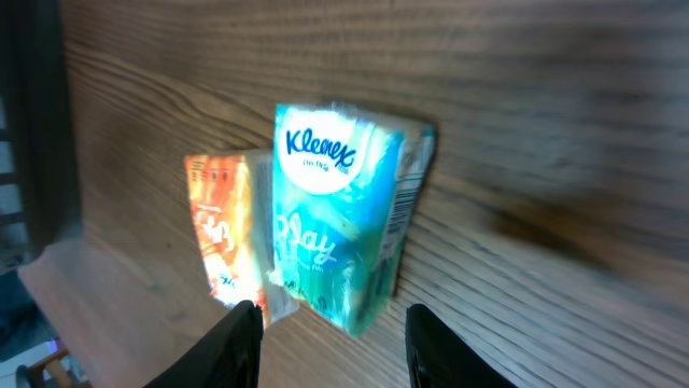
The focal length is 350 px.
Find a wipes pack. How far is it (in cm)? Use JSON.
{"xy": [352, 152], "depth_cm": 10.6}
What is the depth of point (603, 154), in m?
0.093
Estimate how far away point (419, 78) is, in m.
0.119
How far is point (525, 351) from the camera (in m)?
0.116
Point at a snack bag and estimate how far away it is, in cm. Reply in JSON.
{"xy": [228, 178], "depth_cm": 14.2}
